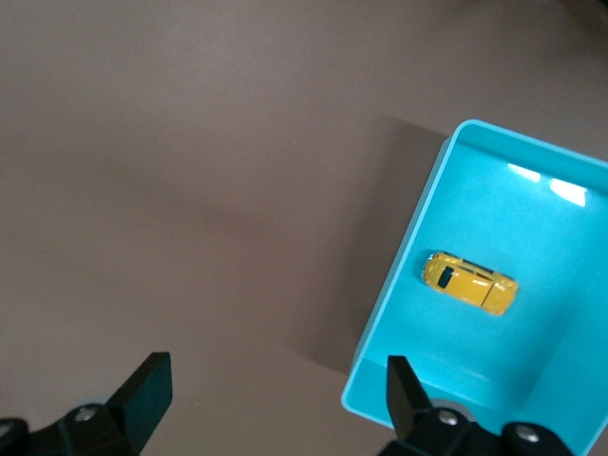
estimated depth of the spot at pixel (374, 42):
40.8 cm
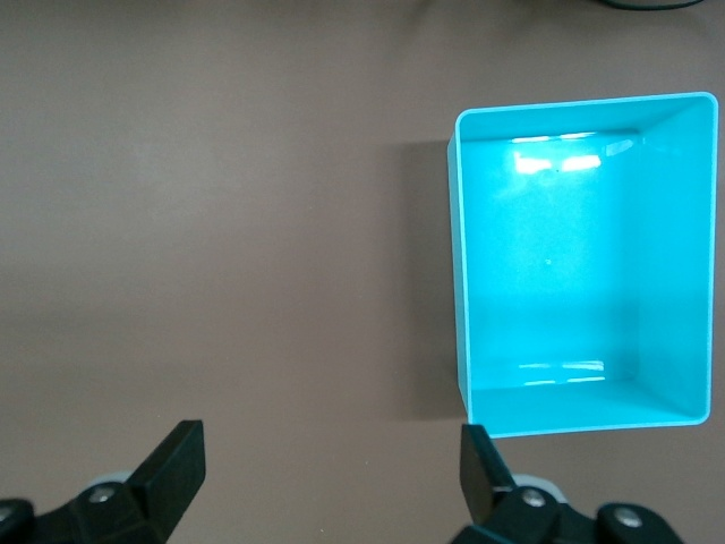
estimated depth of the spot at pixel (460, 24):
48.5 cm
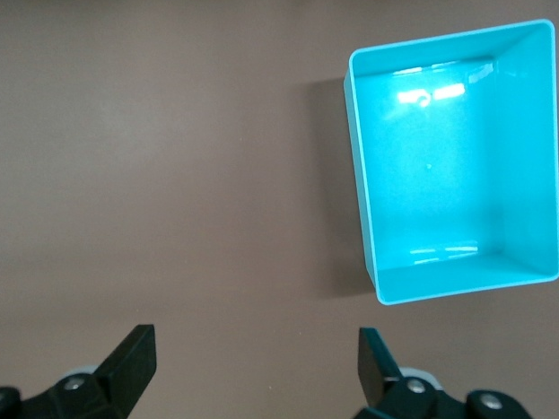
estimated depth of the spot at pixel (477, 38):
40.9 cm
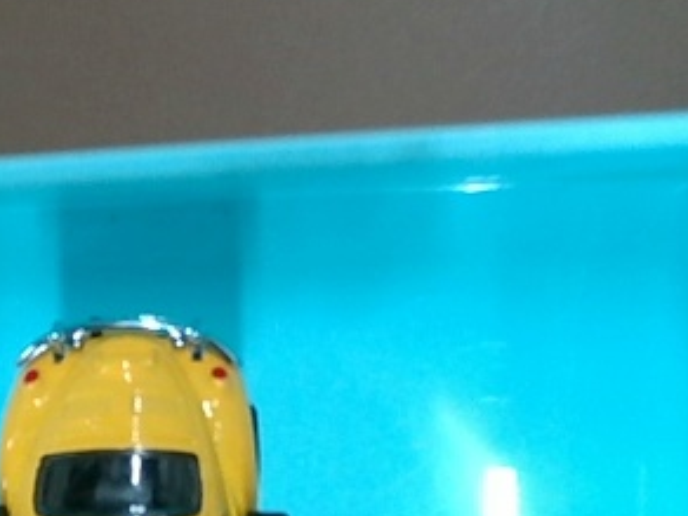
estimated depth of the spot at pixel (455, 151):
13.1 cm
